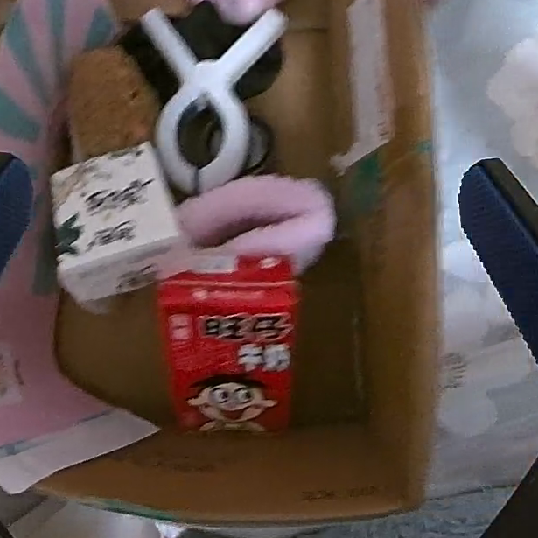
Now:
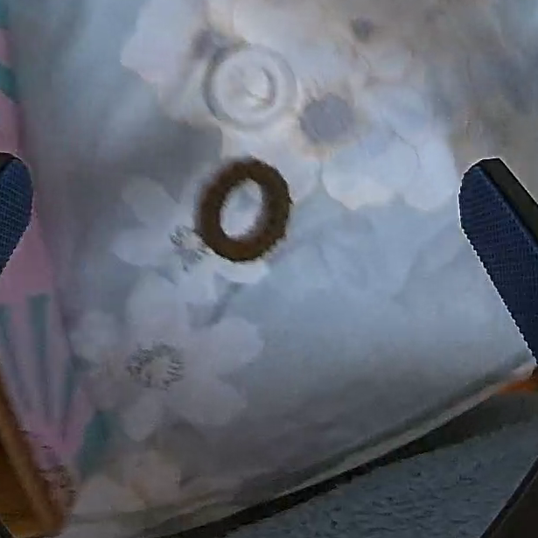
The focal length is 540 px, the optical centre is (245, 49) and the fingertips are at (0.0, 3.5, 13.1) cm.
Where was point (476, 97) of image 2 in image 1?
out of view
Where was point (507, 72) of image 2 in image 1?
out of view
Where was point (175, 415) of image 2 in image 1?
[439, 419]
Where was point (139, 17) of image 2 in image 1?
[506, 59]
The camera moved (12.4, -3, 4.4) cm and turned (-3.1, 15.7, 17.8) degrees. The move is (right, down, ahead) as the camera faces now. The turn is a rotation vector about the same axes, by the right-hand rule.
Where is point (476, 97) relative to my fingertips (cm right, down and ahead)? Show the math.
Same point in image 1: out of view, so can't triangulate
Estimated depth ≈ 28.0 cm
Right of the camera ≈ 12.8 cm
Down from the camera ≈ 2.7 cm
Offset = (right, down, depth) - fingertips = (12.8, 2.7, 28.0) - (0.0, 3.5, 13.1) = (12.8, -0.8, 14.9) cm
Between the fingers? no
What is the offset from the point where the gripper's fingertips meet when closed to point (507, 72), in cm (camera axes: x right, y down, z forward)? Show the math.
Same point in image 1: out of view, so can't triangulate
Estimated depth ≈ 28.6 cm
Right of the camera ≈ 15.2 cm
Down from the camera ≈ 1.3 cm
Offset = (right, down, depth) - fingertips = (15.2, 1.3, 28.6) - (0.0, 3.5, 13.1) = (15.2, -2.2, 15.5) cm
Between the fingers? no
